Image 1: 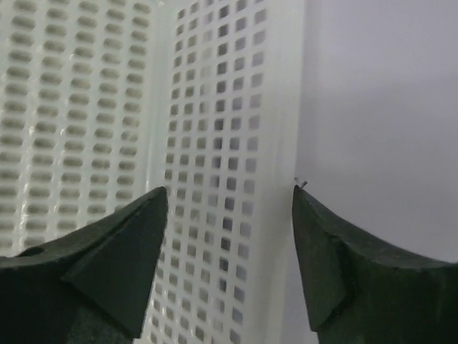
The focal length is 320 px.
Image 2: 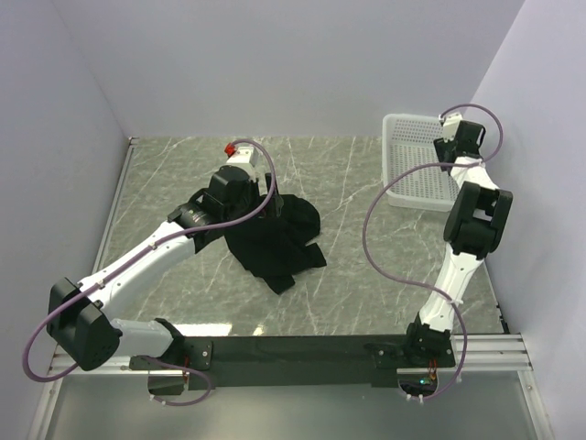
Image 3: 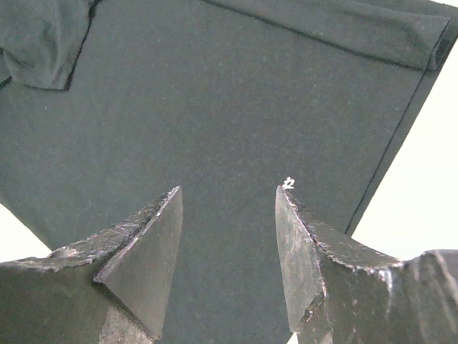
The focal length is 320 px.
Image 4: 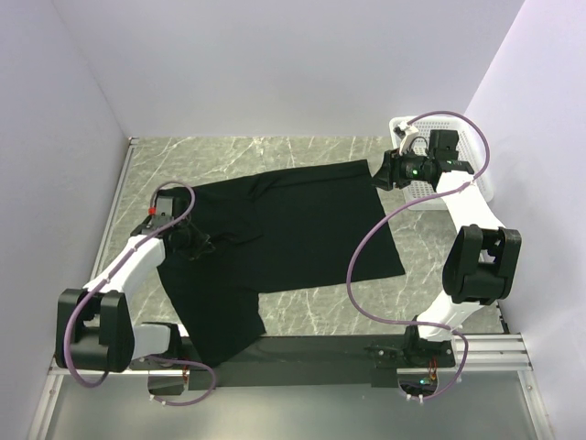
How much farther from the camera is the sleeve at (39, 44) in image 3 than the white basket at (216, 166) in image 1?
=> 25.0 cm
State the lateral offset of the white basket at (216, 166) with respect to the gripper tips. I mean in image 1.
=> 0.7 cm to the left
